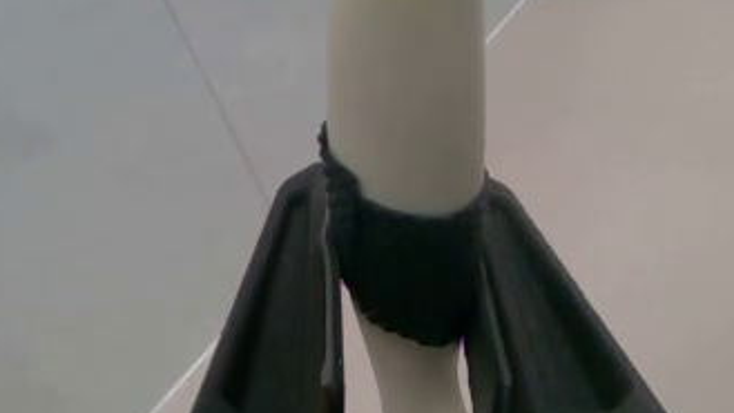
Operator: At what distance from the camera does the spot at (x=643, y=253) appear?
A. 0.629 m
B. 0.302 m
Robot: A
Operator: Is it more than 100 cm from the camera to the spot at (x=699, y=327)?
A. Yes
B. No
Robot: B
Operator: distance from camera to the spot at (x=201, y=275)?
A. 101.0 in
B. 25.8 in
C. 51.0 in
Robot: B
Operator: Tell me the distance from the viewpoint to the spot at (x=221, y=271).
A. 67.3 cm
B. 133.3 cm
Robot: A
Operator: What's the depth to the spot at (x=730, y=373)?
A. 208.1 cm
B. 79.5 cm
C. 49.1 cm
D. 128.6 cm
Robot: C
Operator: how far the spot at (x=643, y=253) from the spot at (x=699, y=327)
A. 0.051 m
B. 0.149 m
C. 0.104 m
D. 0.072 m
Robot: C
